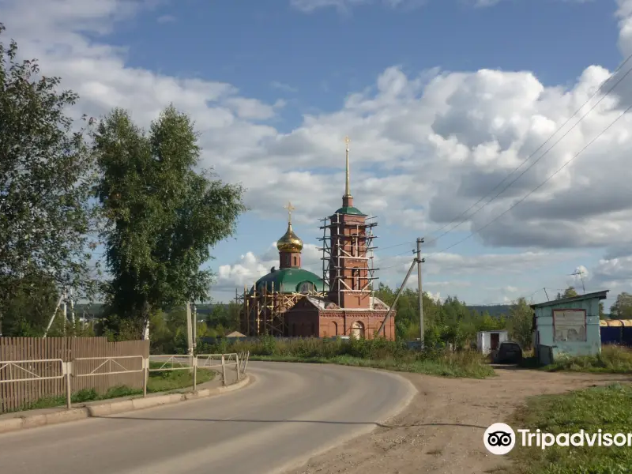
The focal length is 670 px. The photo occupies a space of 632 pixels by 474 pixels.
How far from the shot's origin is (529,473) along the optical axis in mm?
8842

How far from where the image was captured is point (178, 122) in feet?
94.2

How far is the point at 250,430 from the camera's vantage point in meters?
13.5

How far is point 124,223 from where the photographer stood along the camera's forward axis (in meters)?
27.0

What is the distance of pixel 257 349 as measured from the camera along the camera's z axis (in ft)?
180

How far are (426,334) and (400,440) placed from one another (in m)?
35.0

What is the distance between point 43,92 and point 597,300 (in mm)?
29247

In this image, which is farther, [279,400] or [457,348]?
[457,348]

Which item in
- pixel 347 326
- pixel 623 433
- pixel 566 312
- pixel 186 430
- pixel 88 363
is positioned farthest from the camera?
pixel 347 326

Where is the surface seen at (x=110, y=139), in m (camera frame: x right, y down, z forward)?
(-8.62, -4.09, 27.76)

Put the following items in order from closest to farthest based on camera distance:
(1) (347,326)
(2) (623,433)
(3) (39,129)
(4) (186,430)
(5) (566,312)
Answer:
(2) (623,433)
(4) (186,430)
(3) (39,129)
(5) (566,312)
(1) (347,326)

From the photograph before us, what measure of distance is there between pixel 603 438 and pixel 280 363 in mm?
35033

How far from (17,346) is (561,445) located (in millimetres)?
13105

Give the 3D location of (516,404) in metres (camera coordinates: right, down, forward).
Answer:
(5.23, 4.37, 17.49)

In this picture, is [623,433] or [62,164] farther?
[62,164]

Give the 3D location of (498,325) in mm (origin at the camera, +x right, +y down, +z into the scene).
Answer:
(21167, 10337, 77774)

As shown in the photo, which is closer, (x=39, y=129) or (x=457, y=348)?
(x=39, y=129)

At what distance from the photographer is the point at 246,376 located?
2802 cm

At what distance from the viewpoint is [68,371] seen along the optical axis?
14.9m

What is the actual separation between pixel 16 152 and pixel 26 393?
19.7 feet

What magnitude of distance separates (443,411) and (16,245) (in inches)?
444

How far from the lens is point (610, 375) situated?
2865 centimetres

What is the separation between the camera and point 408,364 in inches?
1428
